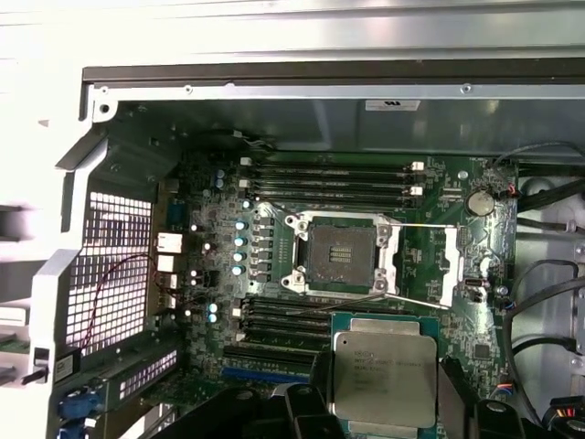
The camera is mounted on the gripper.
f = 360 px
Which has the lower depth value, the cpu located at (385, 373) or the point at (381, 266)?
the cpu located at (385, 373)
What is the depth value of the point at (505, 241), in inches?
9.5 in
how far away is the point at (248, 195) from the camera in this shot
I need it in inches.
10.9 in
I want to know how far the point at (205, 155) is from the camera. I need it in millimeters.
286 mm
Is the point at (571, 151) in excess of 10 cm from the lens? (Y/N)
Y
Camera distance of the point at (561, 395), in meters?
0.240 m
